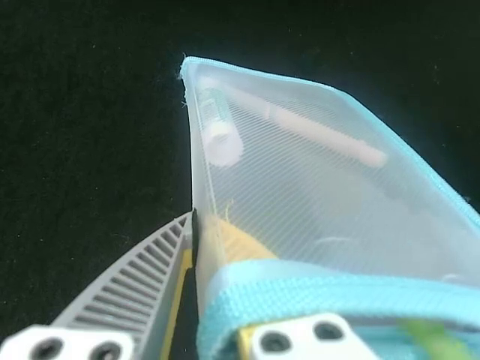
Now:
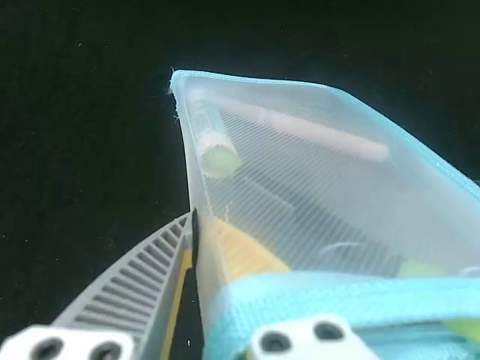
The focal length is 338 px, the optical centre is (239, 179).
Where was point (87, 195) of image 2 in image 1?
[102, 192]
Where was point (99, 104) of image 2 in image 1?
[113, 103]
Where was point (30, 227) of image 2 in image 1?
[45, 226]
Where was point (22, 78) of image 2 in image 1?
[37, 80]
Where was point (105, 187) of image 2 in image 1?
[120, 185]
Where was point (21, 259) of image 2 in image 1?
[36, 259]
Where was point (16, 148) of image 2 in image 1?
[31, 147]
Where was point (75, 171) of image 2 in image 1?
[90, 169]
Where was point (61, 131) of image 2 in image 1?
[76, 130]
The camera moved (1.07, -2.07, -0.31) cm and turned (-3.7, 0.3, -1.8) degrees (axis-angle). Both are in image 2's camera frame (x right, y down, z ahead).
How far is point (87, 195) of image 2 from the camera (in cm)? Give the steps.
In image 1: (102, 192)
Lens distortion: small
Corrected for the turn = (102, 192) rotated by (3.7, -0.3, 1.8) degrees = (100, 166)
Parallax in y = 166 - 195 = -29 px
Pixels from centre = 166 - 179 = -13 px
Depth = (focal length * move down - pixels from centre * move ahead) / parallax = (338 * (-2.07) - (-13) * (-0.31)) / (-29) = (-699.66 - 4.03) / (-29) = -703.69 / (-29) = 24.3 cm
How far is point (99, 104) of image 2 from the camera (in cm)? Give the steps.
In image 1: (113, 103)
Lens distortion: small
Corrected for the turn = (113, 103) rotated by (3.7, -0.3, 1.8) degrees = (112, 75)
Parallax in y = 75 - 104 = -29 px
Pixels from centre = 75 - 179 = -104 px
Depth = (focal length * move down - pixels from centre * move ahead) / parallax = (338 * (-2.07) - (-104) * (-0.31)) / (-29) = (-699.66 - 32.24) / (-29) = -731.9 / (-29) = 25.2 cm
